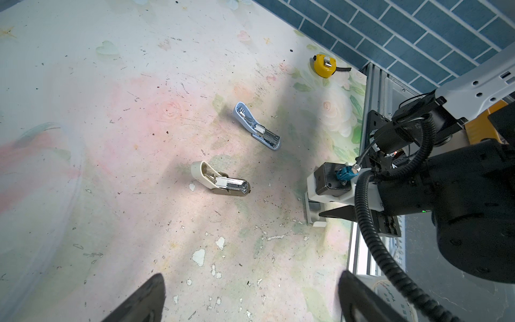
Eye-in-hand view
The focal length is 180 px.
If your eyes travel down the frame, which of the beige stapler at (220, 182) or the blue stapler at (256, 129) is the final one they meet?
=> the beige stapler
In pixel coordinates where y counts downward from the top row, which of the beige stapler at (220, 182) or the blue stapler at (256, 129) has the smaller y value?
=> the blue stapler
